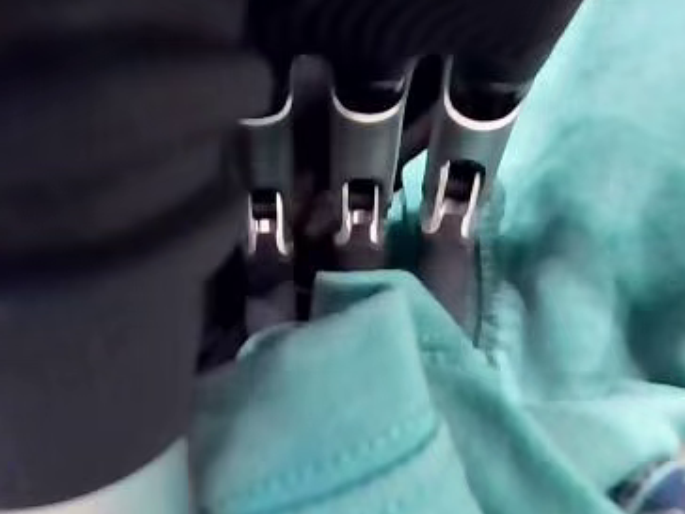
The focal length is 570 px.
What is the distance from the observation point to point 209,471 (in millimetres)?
84

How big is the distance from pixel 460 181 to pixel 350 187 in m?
0.021

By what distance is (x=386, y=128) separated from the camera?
0.304 ft

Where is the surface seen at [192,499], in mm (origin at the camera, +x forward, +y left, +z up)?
(81, 21, -35)

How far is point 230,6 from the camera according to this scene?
0.055m

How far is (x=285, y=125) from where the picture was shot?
0.092 meters

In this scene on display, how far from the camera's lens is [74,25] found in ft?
0.150

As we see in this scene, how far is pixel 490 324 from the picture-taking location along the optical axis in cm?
11.9

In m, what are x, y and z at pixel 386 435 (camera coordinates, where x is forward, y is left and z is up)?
(0.082, -0.006, -0.026)

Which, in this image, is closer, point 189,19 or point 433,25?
point 189,19

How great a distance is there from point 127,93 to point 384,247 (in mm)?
68

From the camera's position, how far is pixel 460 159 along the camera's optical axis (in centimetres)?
10.1

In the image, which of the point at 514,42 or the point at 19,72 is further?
the point at 514,42

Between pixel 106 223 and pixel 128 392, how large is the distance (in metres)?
0.021

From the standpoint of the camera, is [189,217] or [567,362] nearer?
[189,217]

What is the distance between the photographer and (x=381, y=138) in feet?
0.308

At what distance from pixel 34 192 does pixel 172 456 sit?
3.9 cm
